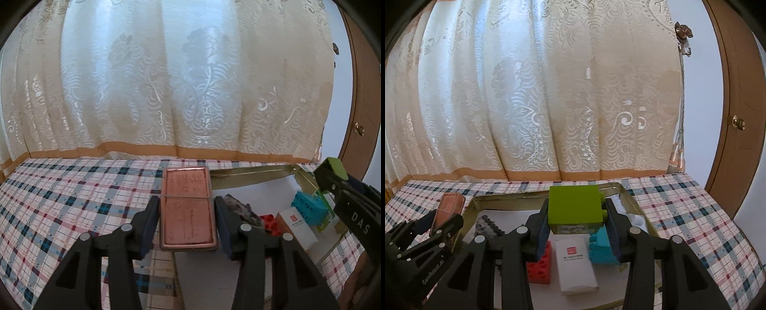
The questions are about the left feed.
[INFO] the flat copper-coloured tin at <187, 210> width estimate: 1.6 inches
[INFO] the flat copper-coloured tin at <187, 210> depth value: 4.1 inches
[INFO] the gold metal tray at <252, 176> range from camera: 10.1 inches
